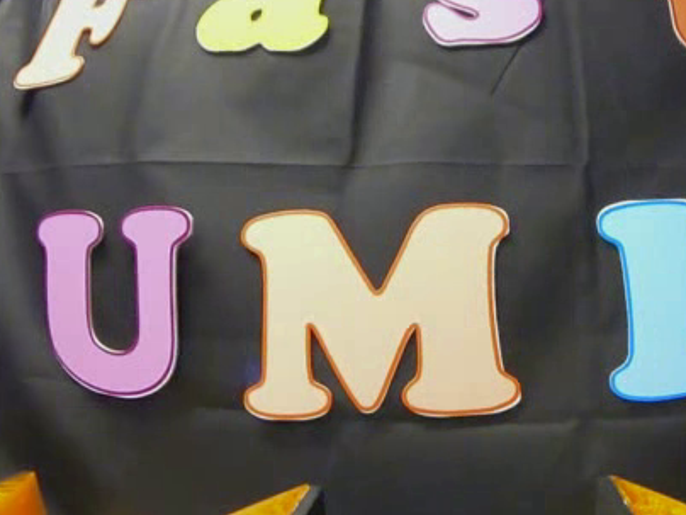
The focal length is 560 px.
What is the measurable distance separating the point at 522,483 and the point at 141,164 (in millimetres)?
743

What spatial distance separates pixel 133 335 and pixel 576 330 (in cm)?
60.7

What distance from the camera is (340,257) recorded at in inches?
28.49

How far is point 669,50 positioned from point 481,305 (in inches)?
24.24

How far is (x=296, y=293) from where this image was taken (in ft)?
2.347

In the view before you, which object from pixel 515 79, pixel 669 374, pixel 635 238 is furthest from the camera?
pixel 515 79

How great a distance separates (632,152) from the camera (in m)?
0.720

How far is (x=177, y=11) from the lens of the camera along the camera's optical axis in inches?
34.22

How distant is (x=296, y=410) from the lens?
0.685 meters

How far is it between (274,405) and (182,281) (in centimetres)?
22.6

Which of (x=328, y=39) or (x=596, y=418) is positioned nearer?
(x=596, y=418)

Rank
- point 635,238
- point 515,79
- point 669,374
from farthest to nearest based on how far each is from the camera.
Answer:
point 515,79
point 635,238
point 669,374

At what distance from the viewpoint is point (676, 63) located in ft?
2.437

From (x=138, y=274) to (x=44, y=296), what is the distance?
0.193 meters

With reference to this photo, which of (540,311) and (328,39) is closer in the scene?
(540,311)

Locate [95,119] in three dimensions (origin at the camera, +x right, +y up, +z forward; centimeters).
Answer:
(-42.9, 25.2, 82.3)

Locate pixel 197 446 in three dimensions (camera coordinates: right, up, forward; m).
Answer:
(-0.216, -0.295, 0.706)

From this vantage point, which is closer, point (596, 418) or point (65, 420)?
point (596, 418)

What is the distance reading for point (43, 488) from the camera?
0.750 meters

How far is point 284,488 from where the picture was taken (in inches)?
26.96

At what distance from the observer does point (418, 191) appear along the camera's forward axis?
74.5 centimetres

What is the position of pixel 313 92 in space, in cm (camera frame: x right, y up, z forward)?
(-5.3, 27.9, 78.8)

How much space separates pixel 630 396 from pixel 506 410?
169 millimetres
